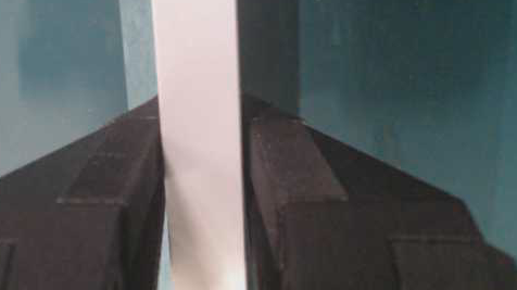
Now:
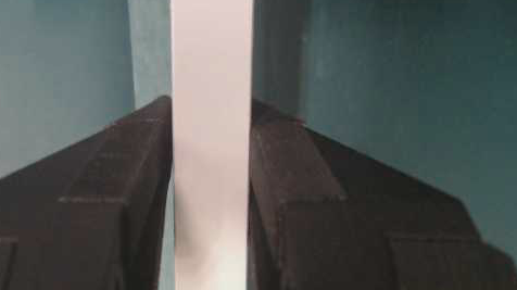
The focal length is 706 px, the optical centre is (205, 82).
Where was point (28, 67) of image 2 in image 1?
[11, 43]
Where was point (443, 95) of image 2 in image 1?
[493, 70]
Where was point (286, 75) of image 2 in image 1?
[303, 48]
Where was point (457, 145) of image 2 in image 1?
[514, 132]
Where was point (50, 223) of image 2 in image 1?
on the gripper
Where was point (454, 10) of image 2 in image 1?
out of view
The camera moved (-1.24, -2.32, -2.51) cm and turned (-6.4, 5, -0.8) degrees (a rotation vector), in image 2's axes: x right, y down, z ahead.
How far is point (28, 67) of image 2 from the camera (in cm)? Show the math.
Same point in image 1: (11, 43)
Lens distortion: small
With the camera's turn undone = (11, 43) rotated by (6.4, -5, 0.8) degrees = (-59, -43)
Parallax in y = -43 - 67 = -110 px
Pixels from centre = -43 - 82 = -125 px
Depth = (focal length × move down - pixels from centre × move ahead) / parallax = (706 × (-2.32) - (-125) × (-2.51)) / (-110) = (-1637.92 - 313.75) / (-110) = -1951.67 / (-110) = 17.7 cm
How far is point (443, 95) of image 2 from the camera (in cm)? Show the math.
Same point in image 1: (493, 70)
Lens distortion: small
With the camera's turn undone = (493, 70) rotated by (6.4, -5, 0.8) degrees = (426, -4)
Parallax in y = -4 - 95 = -99 px
Pixels from centre = -4 - 82 = -86 px
Depth = (focal length × move down - pixels from centre × move ahead) / parallax = (706 × (-2.32) - (-86) × (-2.51)) / (-99) = (-1637.92 - 215.86) / (-99) = -1853.78 / (-99) = 18.7 cm
